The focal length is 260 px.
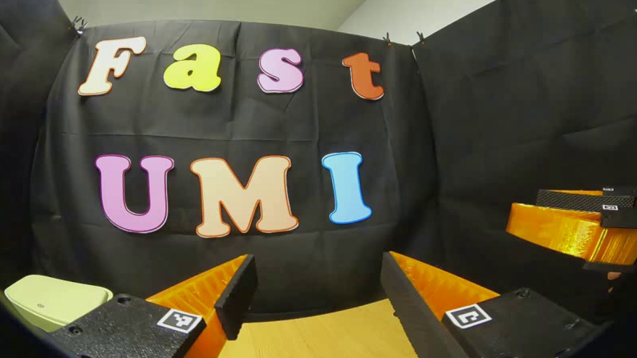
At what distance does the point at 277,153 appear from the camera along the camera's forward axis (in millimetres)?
839

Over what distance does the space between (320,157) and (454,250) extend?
65.5 cm

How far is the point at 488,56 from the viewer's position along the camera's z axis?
684 mm

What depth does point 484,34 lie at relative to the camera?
2.192ft

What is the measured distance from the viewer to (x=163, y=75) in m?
0.731

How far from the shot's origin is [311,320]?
67.3 cm

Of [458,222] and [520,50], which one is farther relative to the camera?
[458,222]

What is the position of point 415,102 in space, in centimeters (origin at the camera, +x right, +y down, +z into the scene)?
(40.6, -34.8, 95.6)

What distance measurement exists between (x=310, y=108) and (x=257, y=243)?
0.561m

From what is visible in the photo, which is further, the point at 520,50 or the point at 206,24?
the point at 206,24

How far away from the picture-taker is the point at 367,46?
0.958m

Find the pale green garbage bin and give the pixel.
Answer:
(54, 300)

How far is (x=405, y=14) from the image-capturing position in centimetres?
121.6

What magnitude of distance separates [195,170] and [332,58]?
0.719m

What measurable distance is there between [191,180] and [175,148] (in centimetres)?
13.4

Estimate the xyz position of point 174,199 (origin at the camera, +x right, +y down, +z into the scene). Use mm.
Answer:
(-454, 92, 716)

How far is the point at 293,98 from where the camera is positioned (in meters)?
0.873
